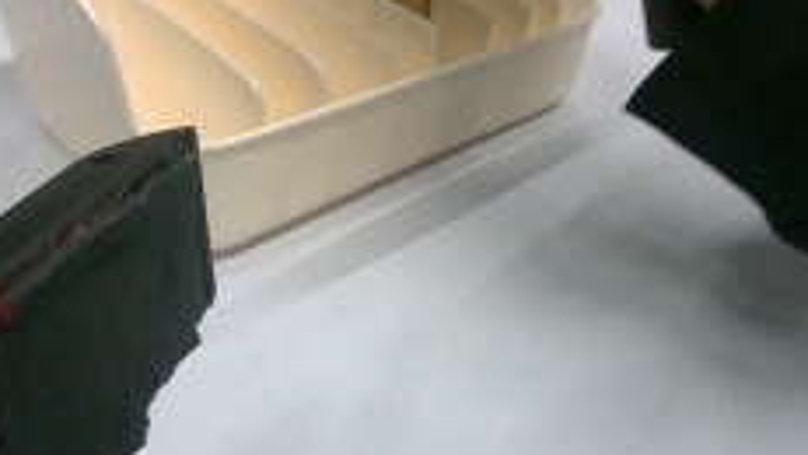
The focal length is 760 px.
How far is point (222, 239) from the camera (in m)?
0.251
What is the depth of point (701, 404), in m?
0.234
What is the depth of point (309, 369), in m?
0.224
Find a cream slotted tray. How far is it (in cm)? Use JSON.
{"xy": [176, 22], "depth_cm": 26.0}
